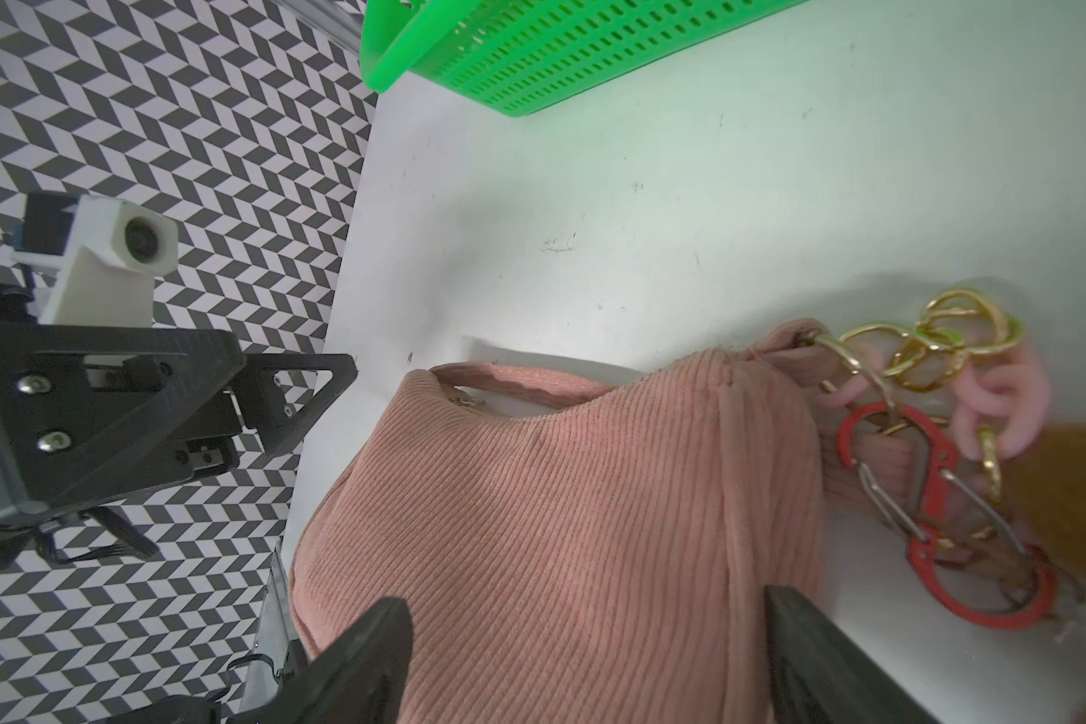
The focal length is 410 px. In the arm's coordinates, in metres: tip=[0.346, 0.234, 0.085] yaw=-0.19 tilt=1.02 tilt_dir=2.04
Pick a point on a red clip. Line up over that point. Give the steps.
Red clip: pixel (926, 493)
Going straight down, the gripper lands at: (630, 589)
Error right in the image ≈ 0.063 m
Error up in the image ≈ 0.024 m
Image right, in the arm's axes = (cos(yaw), sin(yaw)) = (cos(-0.19), sin(-0.19)) = (0.982, -0.189)
Image up, in the arm's axes = (-sin(yaw), cos(yaw)) = (0.189, 0.982)
Move = error right × image right + error up × image up = 0.063 × (0.982, -0.189) + 0.024 × (0.189, 0.982) = (0.066, 0.012) m
Goal = tip + move = (0.346, 0.234) + (0.066, 0.012) = (0.412, 0.246) m
Length of the move = √(0.066² + 0.012²) = 0.067 m
Lined up before the move (within 0.02 m)? 0.067 ≥ 0.02, so no
